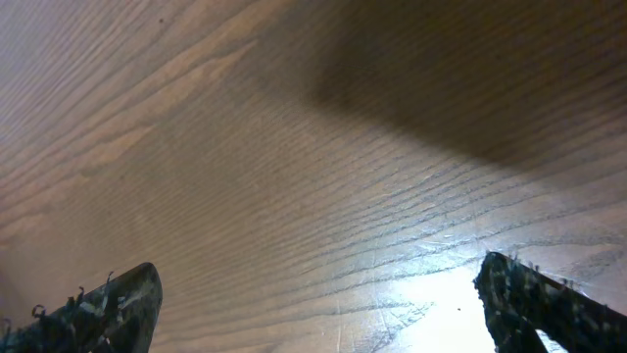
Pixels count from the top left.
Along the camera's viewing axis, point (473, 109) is 15.1 centimetres out.
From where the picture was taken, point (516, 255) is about 15.2 centimetres away.
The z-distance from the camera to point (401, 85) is 16.3 centimetres.
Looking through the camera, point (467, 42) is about 14.9 centimetres away.
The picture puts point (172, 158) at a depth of 23.2 centimetres.
